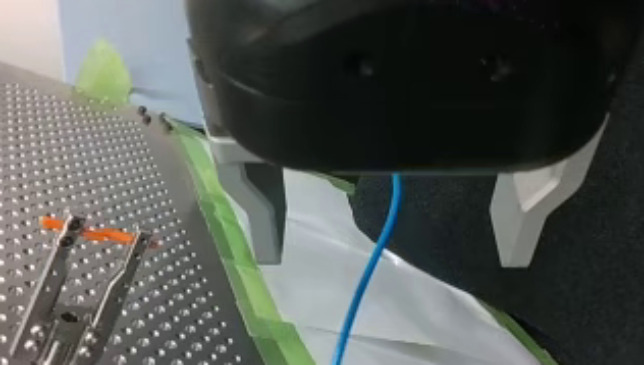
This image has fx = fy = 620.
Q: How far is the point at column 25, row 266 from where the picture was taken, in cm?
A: Maybe 45.2 centimeters.
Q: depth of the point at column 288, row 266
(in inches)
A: Estimated at 26.1 inches.
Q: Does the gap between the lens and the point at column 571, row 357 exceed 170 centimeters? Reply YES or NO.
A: NO
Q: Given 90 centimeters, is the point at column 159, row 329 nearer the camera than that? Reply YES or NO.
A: YES
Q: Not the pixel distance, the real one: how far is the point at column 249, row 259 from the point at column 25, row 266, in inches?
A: Around 8.6 inches.
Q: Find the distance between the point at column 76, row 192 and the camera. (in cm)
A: Around 58.2 centimeters.
